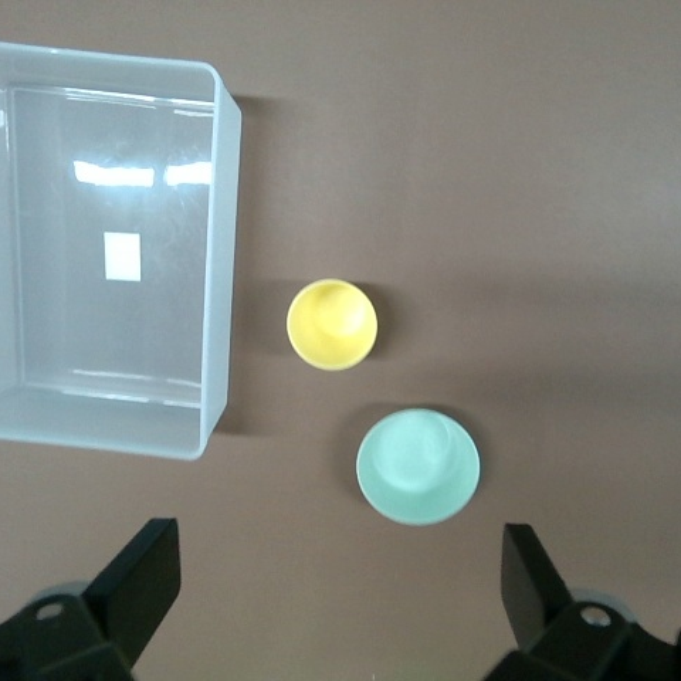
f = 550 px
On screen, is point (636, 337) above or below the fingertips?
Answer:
above
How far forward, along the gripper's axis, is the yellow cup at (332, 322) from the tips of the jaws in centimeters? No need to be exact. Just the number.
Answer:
39
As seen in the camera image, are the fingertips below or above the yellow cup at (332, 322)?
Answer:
below
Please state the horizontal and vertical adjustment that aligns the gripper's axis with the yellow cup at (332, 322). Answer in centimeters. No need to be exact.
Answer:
left: 3, up: 5
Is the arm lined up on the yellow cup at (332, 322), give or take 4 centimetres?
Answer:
no
